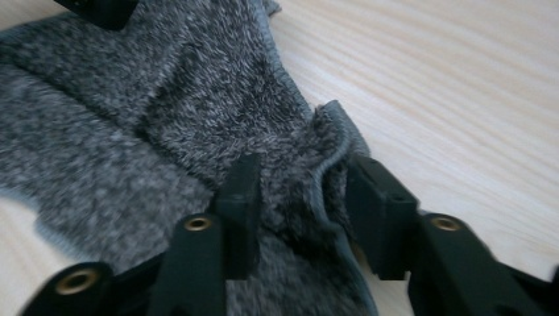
Prompt: Looking at this photo, what's the depth of point (x=368, y=20) in cm?
Response: ~18.9 cm

Prompt: How far is point (x=379, y=292) from where the picture was taken in cm?
Response: ~12.9 cm

Prompt: Measure how far point (x=264, y=125) and point (x=368, y=20) are from each other. Give it in cm.
Response: ~10.5 cm

